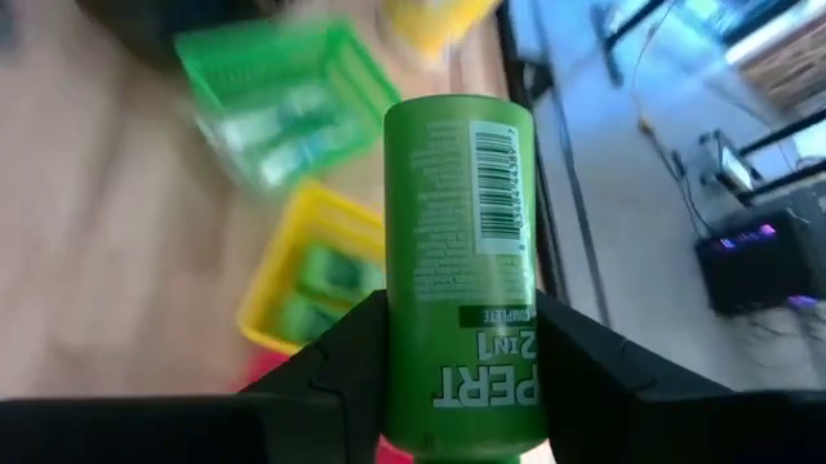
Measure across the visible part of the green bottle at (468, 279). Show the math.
True span ≈ 3.1 cm
Opposite edges: (387, 279), (534, 279)
Span in pixels = 534 - 387 = 147 px
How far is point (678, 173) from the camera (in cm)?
261.4
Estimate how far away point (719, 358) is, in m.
2.064
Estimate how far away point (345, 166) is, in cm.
38.1
